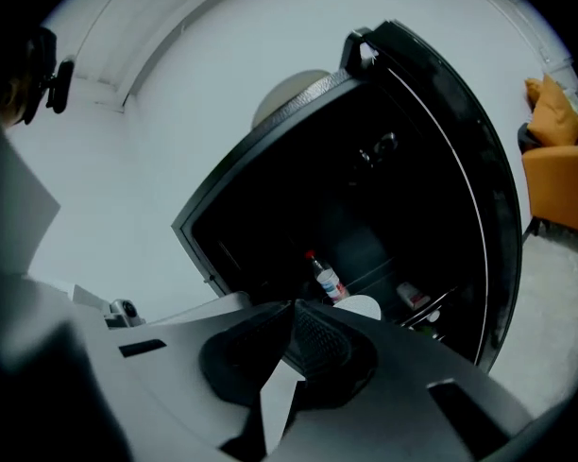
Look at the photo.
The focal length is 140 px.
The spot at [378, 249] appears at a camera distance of 42cm.
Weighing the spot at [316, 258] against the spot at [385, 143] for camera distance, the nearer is the spot at [385, 143].
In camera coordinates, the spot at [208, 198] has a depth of 17cm.
